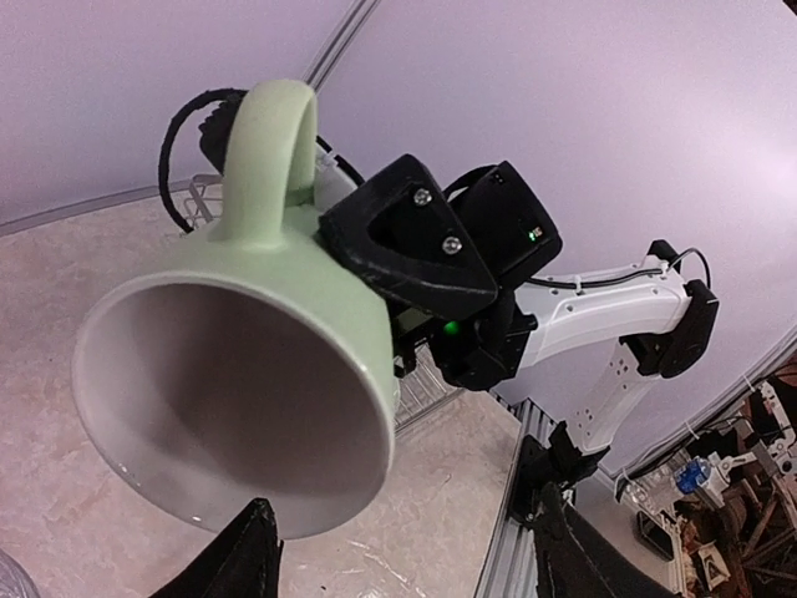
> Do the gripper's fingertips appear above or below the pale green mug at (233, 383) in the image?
Below.
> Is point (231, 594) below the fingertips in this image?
Yes.
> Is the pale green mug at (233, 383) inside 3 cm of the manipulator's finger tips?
No.
